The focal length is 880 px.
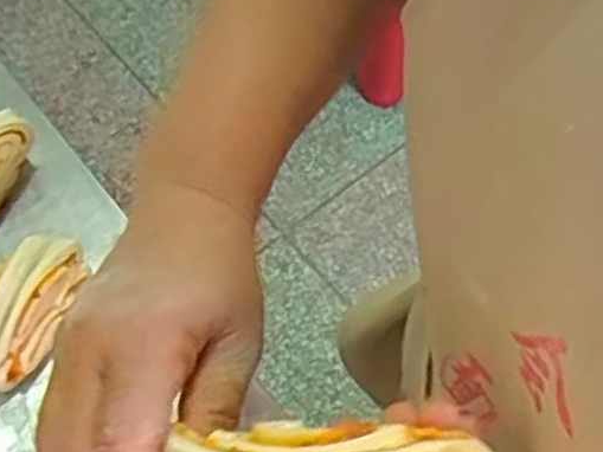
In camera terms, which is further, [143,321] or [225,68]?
[225,68]

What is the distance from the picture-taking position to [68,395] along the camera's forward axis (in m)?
0.31

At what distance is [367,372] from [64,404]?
1.383ft

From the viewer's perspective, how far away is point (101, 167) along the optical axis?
58.99 inches

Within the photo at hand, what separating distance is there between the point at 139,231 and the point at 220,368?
0.208 ft

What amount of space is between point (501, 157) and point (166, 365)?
13.4 cm

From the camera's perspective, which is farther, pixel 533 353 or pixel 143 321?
pixel 143 321

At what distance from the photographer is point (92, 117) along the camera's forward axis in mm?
1554

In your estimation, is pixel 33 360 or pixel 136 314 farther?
pixel 33 360

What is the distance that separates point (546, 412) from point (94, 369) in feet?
0.50

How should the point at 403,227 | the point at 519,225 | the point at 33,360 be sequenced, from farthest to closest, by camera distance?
the point at 403,227 > the point at 33,360 > the point at 519,225

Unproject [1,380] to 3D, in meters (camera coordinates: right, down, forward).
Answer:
(-0.181, 0.094, 0.538)

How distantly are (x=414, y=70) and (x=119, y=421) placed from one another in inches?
6.11

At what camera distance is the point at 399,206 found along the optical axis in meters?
1.49

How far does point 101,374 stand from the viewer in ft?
1.01

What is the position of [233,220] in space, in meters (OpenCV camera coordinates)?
(-0.026, -0.002, 0.346)

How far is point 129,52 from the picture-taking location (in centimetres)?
161.1

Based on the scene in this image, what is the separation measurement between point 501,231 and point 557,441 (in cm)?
6.5

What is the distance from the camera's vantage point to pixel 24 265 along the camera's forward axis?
21.12 inches

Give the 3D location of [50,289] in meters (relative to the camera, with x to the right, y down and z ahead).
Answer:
(-0.153, 0.039, 0.541)

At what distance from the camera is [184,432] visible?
1.008ft

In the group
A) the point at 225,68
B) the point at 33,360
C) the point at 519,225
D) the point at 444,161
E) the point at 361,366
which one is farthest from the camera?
the point at 361,366

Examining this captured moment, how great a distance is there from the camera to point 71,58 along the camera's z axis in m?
1.61
